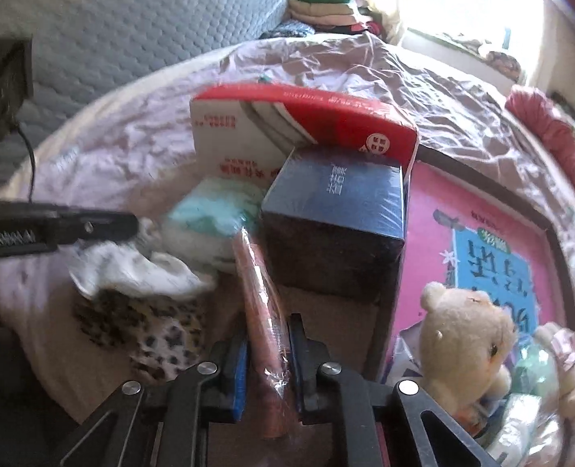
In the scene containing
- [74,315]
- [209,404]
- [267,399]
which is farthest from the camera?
[74,315]

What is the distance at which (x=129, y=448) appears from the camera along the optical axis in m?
0.035

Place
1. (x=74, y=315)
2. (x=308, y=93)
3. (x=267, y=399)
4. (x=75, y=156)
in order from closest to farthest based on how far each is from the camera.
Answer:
(x=267, y=399) < (x=74, y=315) < (x=308, y=93) < (x=75, y=156)

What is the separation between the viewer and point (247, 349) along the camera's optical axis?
0.087 metres

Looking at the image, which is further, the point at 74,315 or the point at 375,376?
the point at 74,315

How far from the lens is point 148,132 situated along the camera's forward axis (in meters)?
0.284

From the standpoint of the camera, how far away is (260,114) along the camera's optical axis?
0.166 m

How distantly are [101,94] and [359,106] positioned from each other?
0.627m

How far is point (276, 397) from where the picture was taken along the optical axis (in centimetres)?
8.0

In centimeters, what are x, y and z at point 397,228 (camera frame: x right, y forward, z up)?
(5.3, 11.3, 0.3)

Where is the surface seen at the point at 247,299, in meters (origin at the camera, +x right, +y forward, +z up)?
(-0.016, 0.099, -0.027)

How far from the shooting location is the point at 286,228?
0.412 feet

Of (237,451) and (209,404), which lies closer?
(209,404)

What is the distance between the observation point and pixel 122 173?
223mm

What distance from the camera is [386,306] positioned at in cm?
12.2

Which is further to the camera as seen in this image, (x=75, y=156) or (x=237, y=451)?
(x=75, y=156)

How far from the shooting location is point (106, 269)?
101mm

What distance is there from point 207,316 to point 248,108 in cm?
14.5

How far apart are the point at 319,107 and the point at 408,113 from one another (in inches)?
12.30

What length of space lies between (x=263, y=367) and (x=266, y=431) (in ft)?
0.097

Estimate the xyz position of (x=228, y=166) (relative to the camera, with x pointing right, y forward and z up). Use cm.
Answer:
(-4.9, 20.4, 5.8)

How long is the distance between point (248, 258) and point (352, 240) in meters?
0.050

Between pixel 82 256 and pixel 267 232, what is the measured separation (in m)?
0.109
